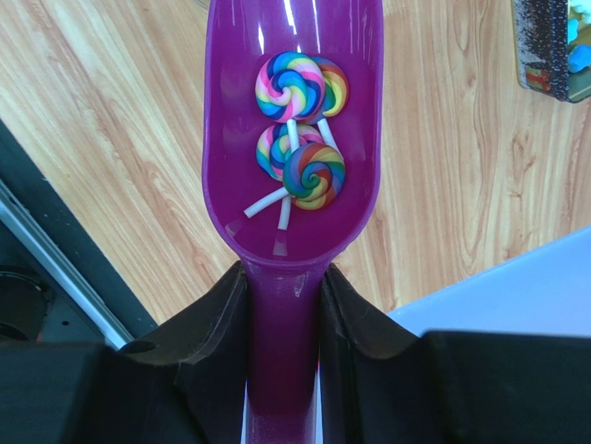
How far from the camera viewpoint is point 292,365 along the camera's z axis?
0.122m

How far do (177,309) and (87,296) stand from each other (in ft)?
0.290

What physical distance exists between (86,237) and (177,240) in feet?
0.261

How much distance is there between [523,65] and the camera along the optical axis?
1.193 feet

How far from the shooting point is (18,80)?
10.33 inches

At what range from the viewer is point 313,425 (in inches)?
5.08

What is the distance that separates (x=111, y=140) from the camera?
11.86 inches

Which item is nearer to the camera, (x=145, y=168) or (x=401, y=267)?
(x=145, y=168)

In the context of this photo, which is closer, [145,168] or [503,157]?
[145,168]

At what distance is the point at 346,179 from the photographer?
125mm

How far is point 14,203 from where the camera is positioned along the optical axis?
0.315 m

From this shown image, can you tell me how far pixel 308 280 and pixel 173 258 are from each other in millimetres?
286

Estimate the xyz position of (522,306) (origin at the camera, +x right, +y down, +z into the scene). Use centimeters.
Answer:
(31.0, 11.5, 54.9)

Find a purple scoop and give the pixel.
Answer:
(290,37)

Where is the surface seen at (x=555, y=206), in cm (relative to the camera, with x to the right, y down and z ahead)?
(31.9, -1.9, 49.4)

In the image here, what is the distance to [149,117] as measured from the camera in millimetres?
301

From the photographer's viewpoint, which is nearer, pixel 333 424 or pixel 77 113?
pixel 333 424
